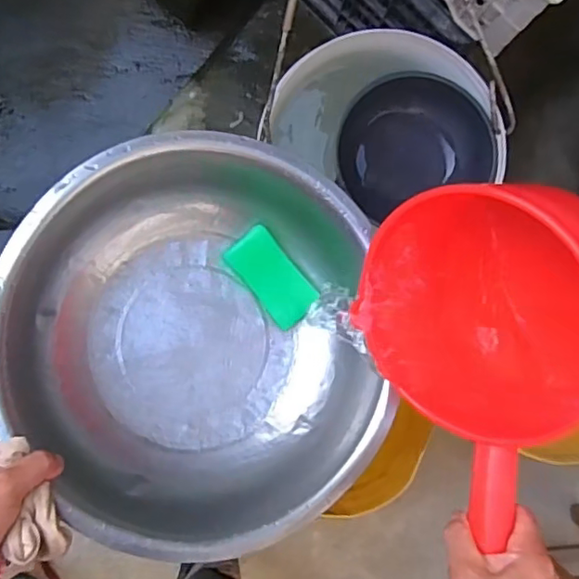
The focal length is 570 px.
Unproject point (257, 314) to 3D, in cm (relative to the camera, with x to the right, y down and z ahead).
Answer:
(-3.5, 2.6, 61.7)

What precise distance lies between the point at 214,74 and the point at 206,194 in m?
0.566

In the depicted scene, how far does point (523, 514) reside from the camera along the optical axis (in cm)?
42.7

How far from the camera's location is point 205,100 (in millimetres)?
1057

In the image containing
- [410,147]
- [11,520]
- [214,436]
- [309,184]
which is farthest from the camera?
[410,147]

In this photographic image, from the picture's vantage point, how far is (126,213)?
562 millimetres

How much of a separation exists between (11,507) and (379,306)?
0.320 meters

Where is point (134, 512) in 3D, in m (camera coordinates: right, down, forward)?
(-0.139, 0.198, 0.511)

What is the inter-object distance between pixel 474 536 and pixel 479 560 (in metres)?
0.019

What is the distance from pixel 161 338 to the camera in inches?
23.36

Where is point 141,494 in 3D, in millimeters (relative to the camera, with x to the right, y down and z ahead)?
(-138, 189, 531)

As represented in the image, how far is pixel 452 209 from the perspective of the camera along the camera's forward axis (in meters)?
0.478

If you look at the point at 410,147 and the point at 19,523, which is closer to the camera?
the point at 19,523

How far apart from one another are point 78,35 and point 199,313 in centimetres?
89.6

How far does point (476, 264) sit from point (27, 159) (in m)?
1.082

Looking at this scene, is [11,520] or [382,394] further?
[382,394]

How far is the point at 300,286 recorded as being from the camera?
0.616 m

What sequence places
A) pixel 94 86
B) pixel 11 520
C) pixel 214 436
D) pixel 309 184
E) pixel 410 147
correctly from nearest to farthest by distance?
pixel 11 520 → pixel 309 184 → pixel 214 436 → pixel 410 147 → pixel 94 86

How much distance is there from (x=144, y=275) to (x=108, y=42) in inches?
33.09

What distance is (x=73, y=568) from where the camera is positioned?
1053 millimetres

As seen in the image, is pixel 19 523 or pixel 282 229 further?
pixel 282 229

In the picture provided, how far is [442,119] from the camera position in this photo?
74.0 centimetres

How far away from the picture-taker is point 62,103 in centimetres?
122.5
